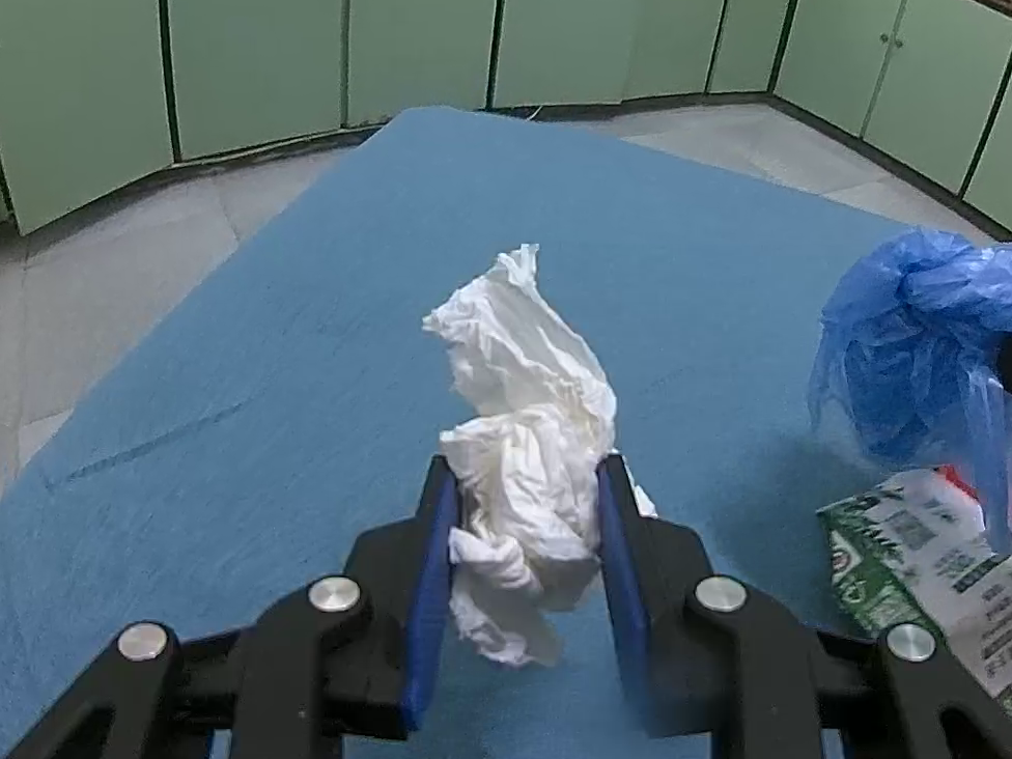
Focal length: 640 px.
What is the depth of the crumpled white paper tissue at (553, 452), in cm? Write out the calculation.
Real span ≈ 3.0 cm
Endpoints: (447, 463), (614, 447)
Span in the image = √((614 - 447)² + (463 - 447)²) = 168 px
Depth = focal length × real span / span in the image = 640 × 3.0 / 168 = 11.4 cm
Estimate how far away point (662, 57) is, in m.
1.92
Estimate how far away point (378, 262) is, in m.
0.30
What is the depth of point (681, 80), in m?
2.03
